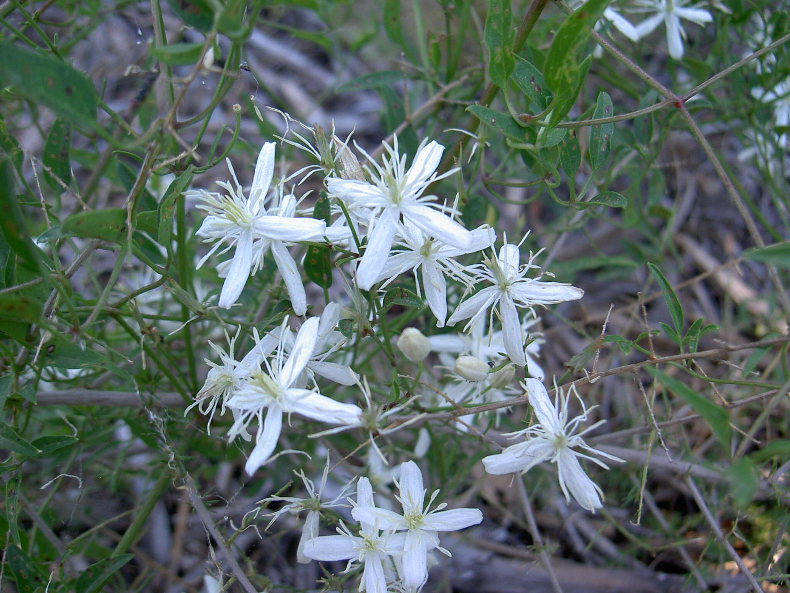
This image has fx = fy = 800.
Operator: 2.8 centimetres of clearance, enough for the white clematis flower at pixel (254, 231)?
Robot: no
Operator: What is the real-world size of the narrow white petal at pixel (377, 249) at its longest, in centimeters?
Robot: about 2.1 centimetres
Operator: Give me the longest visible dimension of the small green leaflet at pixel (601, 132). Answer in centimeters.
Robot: about 2.1 centimetres
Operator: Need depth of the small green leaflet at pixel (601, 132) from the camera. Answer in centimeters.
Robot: about 21.8 centimetres
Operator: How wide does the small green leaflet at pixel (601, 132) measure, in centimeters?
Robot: about 0.6 centimetres
